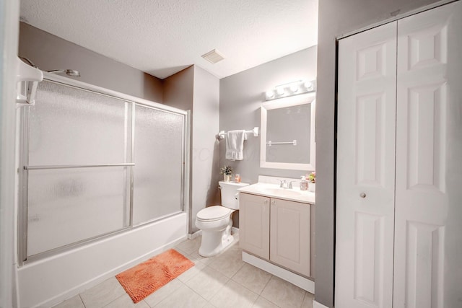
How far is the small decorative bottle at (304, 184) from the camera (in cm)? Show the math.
Endpoints: (304, 176), (304, 190)
Real span ~ 15.7 cm
Span in the image = 190 - 176 = 14 px
Focal length ~ 170 px
Depth = focal length * real span / span in the image = 170 * 15.7 / 14 = 190.6 cm
